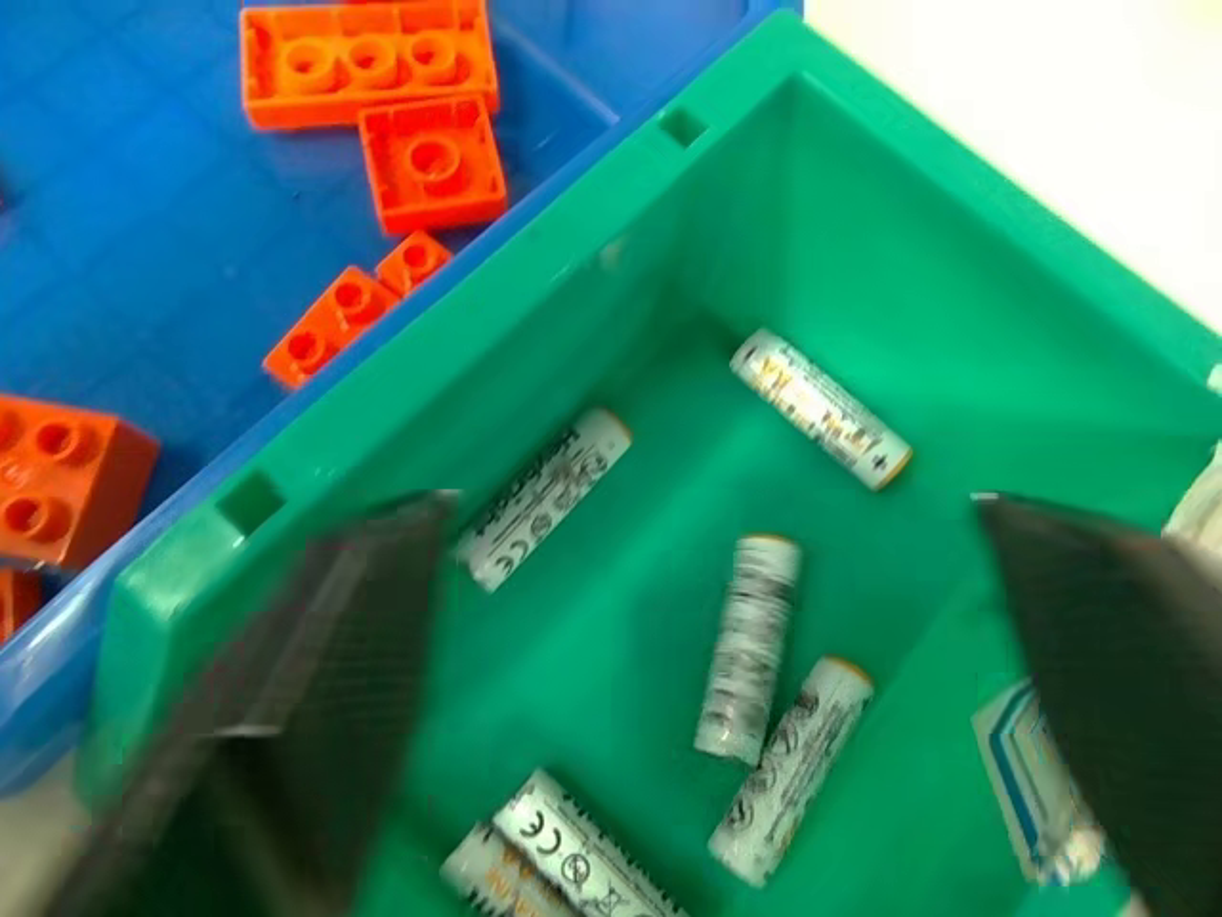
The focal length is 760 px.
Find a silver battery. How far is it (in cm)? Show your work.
Location: (732, 726)
Opposite edges: (726, 755), (774, 535)
Size in the image = √((774 - 726)² + (755 - 535)²) = 225 px
True size ≈ 5.3 cm
Distance = focal length × true size / size in the image = 760 × 5.3 / 225 = 17.9 cm
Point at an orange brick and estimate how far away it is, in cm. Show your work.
Location: (73, 467)
Opposite edges: (53, 563), (81, 411)
Size in the image = √((81 - 53)² + (563 - 411)²) = 155 px
True size ≈ 3.1 cm
Distance = focal length × true size / size in the image = 760 × 3.1 / 155 = 15.2 cm
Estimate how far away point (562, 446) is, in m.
0.190
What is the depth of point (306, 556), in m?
0.073
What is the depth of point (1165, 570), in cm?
6.9
